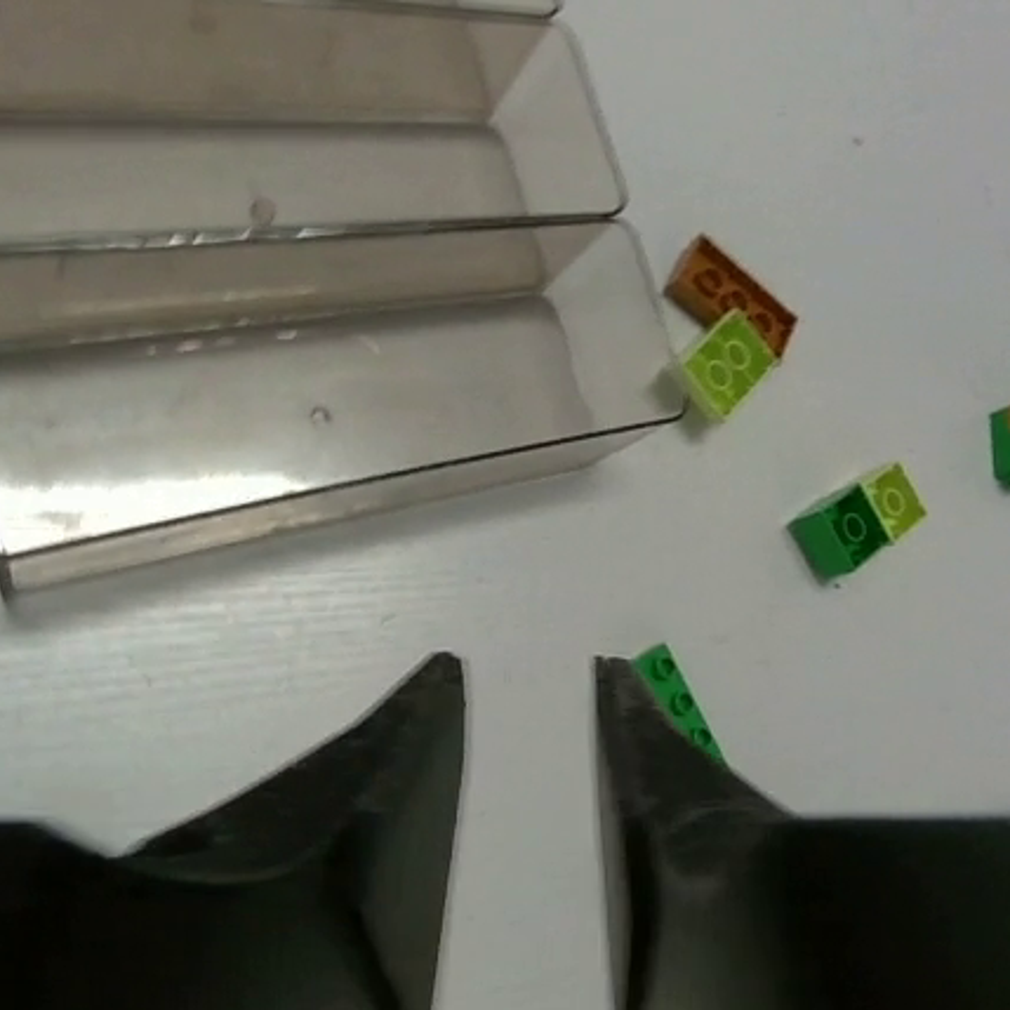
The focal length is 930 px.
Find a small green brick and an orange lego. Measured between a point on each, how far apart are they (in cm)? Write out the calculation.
Small green brick: at (728, 359), depth ≈ 41.1 cm
Orange lego: at (707, 283), depth ≈ 42.6 cm
Difference across the image ≈ 3.9 cm
Depth difference = 42.6 - 41.1 = 1.5 cm
Straight-line distance = √(difference across the image² + depth difference²) = √(3.9² + 1.5²) = 4.2 cm
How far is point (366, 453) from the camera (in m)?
0.335
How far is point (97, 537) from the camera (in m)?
0.239
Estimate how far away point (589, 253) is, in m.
0.356
